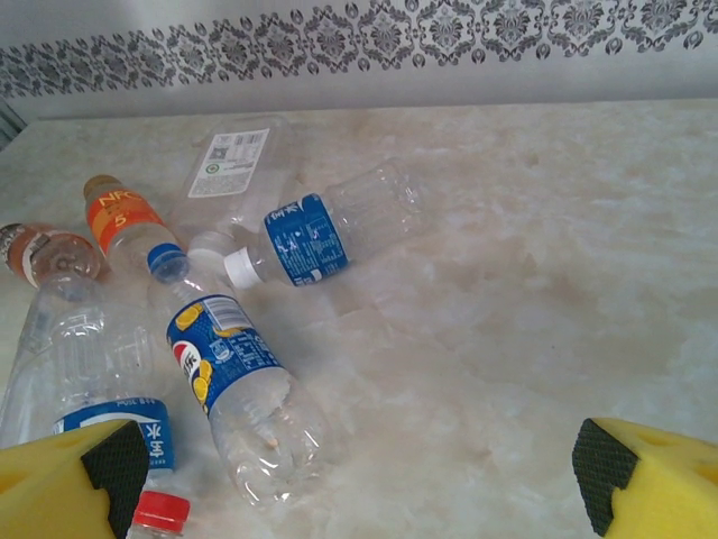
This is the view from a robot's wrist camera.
Prompt: Tell me if the blue-labelled bottle seen at (x=310, y=238) would slide into a 90 millimeters opening without touching the sides.
[1] No
[2] Yes
Response: [2]

Prompt: What does the blue-labelled bottle seen at (x=310, y=238) measure lengthwise?
[1] 160 millimeters
[2] 332 millimeters
Response: [1]

Prompt: Now determine: the glossy red cap seen at (x=163, y=511) or the blue-labelled bottle seen at (x=310, y=238), which is farther from the camera?
[1] the blue-labelled bottle
[2] the glossy red cap
Response: [1]

